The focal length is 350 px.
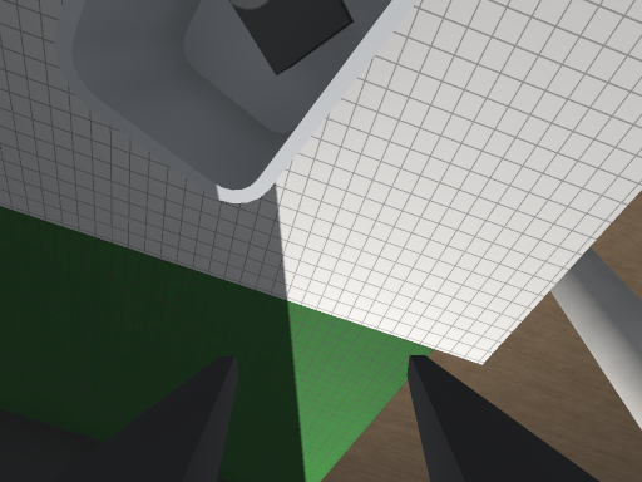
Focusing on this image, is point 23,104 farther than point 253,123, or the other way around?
point 23,104

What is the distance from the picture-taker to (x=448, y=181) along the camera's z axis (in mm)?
210

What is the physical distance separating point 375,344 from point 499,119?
18.7 centimetres

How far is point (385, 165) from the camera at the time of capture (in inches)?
8.26

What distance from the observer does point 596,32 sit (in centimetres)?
16.4

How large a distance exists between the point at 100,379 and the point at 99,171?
24.4 centimetres

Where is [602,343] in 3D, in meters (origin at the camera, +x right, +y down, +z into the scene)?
(0.365, 0.132, 0.459)

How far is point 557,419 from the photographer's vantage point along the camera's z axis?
5.434ft

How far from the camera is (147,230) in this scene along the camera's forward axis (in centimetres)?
25.7

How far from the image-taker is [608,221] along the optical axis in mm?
211

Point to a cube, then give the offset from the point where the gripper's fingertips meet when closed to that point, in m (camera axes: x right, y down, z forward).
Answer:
(291, 26), offset (-0.012, -0.118, 0.054)

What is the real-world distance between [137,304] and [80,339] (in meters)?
0.089

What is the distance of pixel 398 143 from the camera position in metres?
0.202

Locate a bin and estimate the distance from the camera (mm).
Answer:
[211,83], 194 mm

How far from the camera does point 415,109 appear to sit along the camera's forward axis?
19.2cm

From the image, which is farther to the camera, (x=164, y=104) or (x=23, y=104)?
(x=23, y=104)

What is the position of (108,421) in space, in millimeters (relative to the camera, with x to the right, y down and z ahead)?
(-246, 208, 409)

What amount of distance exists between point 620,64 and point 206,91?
0.204m

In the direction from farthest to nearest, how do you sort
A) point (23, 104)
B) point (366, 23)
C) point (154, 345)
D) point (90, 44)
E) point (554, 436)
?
point (554, 436), point (154, 345), point (23, 104), point (366, 23), point (90, 44)
